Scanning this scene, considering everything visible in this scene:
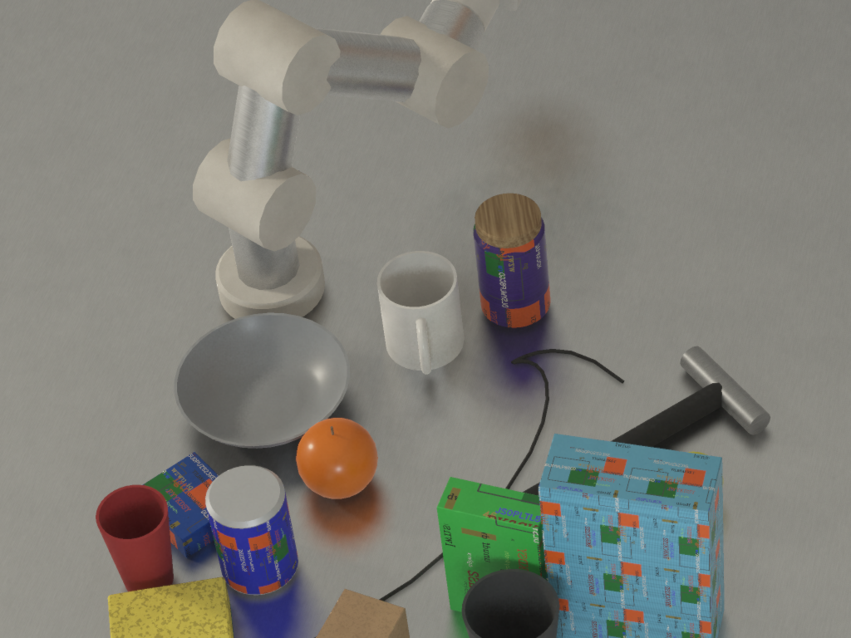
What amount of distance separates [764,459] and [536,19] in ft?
2.27

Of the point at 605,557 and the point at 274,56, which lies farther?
the point at 274,56

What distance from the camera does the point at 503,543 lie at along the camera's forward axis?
248.0 centimetres

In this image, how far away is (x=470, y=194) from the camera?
9.693 ft

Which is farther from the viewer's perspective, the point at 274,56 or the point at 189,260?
the point at 189,260

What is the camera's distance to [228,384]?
9.170 feet

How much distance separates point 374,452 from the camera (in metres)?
2.66

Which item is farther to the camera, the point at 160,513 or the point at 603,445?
the point at 160,513

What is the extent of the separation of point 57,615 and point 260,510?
23.5 cm

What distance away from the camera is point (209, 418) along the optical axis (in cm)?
275.7

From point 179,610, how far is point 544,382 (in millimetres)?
449

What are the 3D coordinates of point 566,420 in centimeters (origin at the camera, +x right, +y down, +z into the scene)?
(13.8, 10.0, 273.0)

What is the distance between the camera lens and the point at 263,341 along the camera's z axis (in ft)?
9.22

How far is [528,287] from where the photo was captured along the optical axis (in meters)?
2.77

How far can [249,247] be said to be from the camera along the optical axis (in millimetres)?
2793

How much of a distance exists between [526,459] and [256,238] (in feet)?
1.14

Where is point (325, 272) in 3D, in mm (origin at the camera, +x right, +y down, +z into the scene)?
(-104, -48, 2895)
